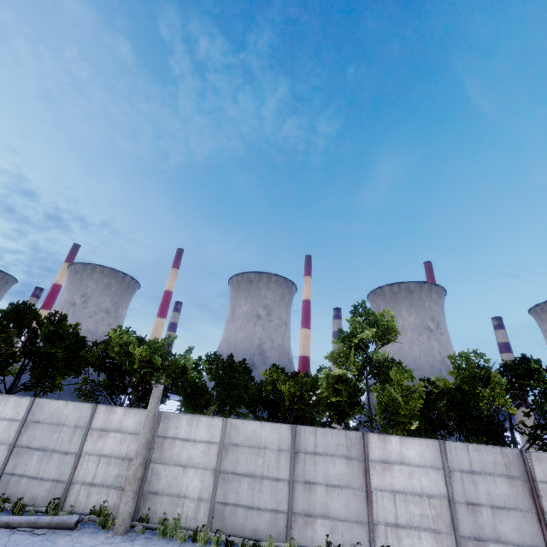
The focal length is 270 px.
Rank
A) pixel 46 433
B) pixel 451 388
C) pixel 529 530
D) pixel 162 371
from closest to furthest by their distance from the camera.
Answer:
pixel 529 530 → pixel 46 433 → pixel 451 388 → pixel 162 371

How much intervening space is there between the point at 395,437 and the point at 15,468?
15557 millimetres

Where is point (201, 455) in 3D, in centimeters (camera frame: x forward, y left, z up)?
(1103, 291, -733)

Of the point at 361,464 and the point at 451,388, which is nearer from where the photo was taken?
the point at 361,464

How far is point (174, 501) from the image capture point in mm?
10406

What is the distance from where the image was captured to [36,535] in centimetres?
868

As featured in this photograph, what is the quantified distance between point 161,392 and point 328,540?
321 inches

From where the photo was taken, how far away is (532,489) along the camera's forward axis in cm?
987

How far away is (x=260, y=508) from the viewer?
10141 mm

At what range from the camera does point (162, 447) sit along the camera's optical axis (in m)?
11.2

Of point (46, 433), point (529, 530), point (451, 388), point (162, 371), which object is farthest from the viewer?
point (162, 371)

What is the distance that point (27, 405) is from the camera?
40.2 feet

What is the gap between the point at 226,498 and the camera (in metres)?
10.3

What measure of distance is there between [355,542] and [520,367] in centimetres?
1430

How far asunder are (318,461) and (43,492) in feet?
35.9

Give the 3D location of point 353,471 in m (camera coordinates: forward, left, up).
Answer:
(10.57, -3.09, -7.65)

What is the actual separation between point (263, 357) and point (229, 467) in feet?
221

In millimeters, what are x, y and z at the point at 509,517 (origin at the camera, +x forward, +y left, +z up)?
(9602, -8296, -8566)

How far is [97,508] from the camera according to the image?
34.4 feet

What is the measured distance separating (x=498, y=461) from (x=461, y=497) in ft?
6.64

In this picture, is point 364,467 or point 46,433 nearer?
point 364,467

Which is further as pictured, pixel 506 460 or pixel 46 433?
pixel 46 433

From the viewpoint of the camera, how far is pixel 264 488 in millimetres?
10406
